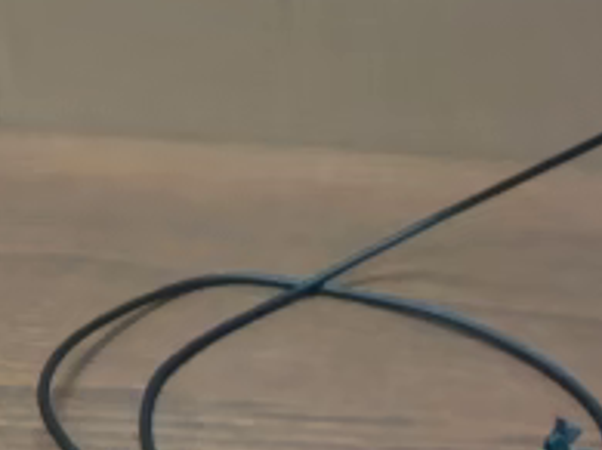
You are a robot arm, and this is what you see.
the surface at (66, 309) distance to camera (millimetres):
456
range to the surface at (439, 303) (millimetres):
501
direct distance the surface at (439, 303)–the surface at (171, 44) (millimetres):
232
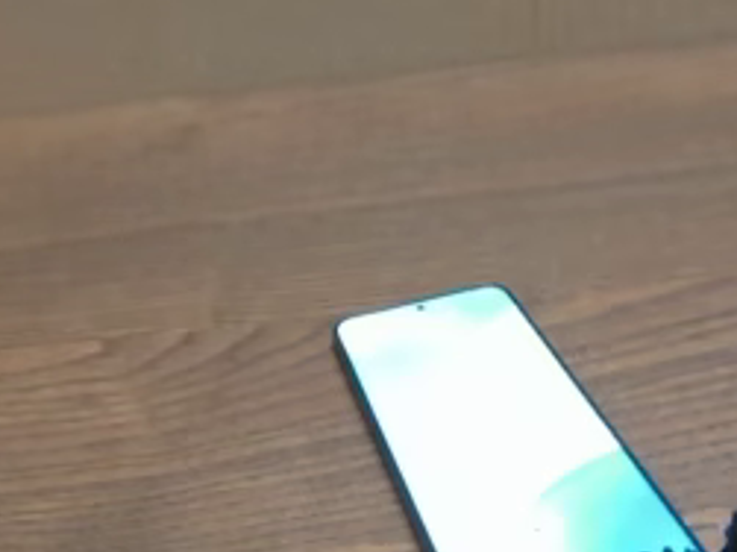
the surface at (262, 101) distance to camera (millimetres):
597
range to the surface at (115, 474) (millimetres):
337
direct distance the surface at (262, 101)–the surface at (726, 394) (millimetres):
345
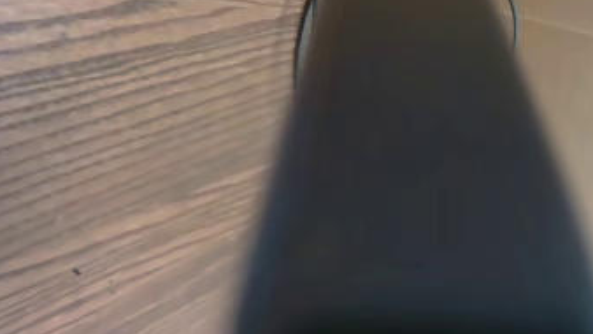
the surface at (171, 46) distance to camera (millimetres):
320
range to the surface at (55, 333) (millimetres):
321
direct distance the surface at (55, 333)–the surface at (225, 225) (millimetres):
138
